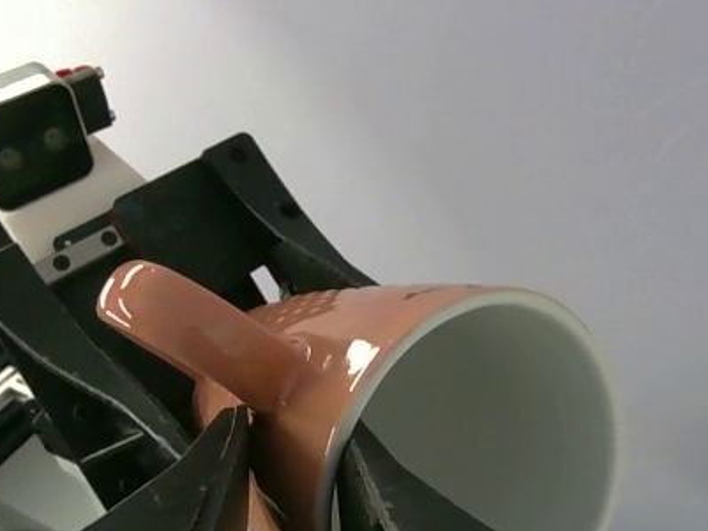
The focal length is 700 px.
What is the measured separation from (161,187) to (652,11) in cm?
38.5

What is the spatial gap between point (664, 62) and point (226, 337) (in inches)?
18.45

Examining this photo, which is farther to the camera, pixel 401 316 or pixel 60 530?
pixel 60 530

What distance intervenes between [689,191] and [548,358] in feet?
1.45

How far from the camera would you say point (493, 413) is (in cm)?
17.6

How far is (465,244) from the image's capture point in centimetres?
63.4

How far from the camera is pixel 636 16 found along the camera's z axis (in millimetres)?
498

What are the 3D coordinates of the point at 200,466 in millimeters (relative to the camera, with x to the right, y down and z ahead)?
(-24, 31, 105)

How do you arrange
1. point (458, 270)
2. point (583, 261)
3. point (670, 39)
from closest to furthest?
point (670, 39) < point (583, 261) < point (458, 270)

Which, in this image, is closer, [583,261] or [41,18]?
[583,261]

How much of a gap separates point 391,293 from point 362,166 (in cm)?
49.4

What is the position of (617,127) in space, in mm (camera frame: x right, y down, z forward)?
(194, -101, 538)

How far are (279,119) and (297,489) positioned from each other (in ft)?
1.80

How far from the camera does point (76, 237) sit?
0.25 meters

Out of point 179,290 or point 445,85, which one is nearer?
point 179,290

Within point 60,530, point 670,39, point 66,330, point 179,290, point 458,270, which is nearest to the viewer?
point 179,290

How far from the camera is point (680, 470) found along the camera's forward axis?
670 mm

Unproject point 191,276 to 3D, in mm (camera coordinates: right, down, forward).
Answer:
(-60, 4, 255)

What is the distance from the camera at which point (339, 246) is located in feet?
2.25

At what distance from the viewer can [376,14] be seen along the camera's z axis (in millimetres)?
562

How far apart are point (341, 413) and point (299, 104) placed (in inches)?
21.16

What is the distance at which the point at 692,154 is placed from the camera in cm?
52.8

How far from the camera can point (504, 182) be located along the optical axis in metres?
0.59
